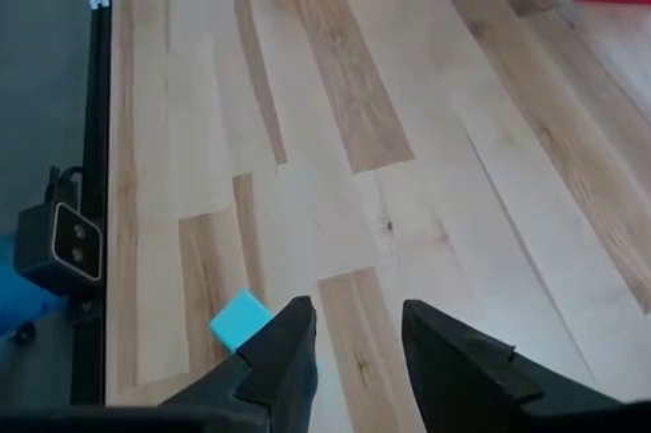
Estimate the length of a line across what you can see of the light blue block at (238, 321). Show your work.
Real size ≈ 3.0 cm
Endpoints: (220, 341), (258, 302)
Size in pixels = √((258 - 220)² + (341 - 302)²) = 54 px
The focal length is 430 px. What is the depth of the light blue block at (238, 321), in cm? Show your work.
Depth = focal length × real size / size in pixels = 430 × 3.0 / 54 = 23.9 cm
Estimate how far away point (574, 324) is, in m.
0.247
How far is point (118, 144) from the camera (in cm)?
36.6
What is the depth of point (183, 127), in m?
0.365
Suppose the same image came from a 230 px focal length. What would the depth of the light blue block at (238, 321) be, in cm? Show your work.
Depth = focal length × real size / size in pixels = 230 × 3.0 / 54 = 12.8 cm
